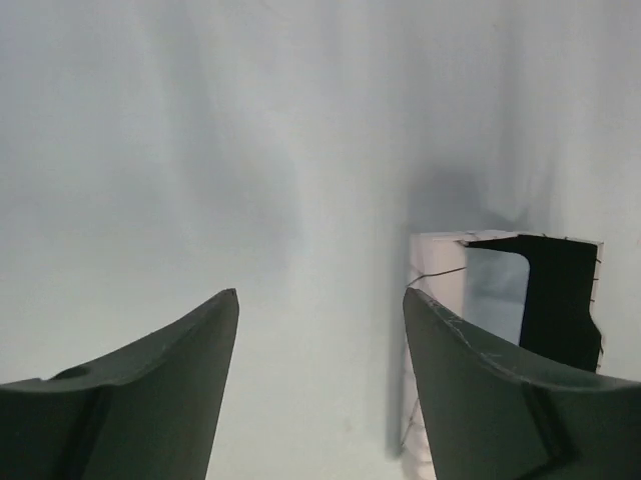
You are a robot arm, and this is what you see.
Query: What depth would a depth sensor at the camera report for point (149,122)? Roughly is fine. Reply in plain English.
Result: Measured from the camera, point (149,122) is 7in away.
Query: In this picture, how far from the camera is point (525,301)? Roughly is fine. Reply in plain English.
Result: Seen from the camera, point (525,301) lies at a depth of 9in.
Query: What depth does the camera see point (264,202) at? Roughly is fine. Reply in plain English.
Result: Point (264,202) lies at roughly 8in from the camera.
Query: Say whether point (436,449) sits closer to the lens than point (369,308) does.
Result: Yes
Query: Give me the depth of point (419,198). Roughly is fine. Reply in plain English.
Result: The camera sees point (419,198) at a depth of 9in.
